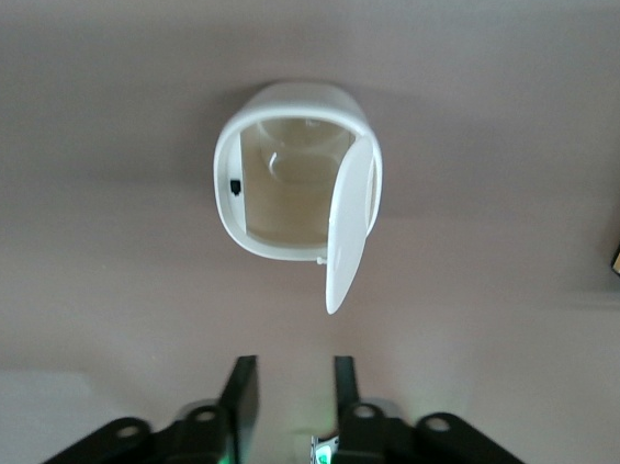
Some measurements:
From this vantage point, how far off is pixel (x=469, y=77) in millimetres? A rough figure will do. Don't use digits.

four hundred fifteen millimetres

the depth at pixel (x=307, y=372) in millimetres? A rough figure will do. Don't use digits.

six hundred thirty millimetres

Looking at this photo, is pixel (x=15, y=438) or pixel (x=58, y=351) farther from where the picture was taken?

pixel (x=15, y=438)

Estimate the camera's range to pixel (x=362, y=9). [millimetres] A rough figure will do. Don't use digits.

three hundred eighty-nine millimetres

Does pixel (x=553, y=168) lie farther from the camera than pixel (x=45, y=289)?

nope

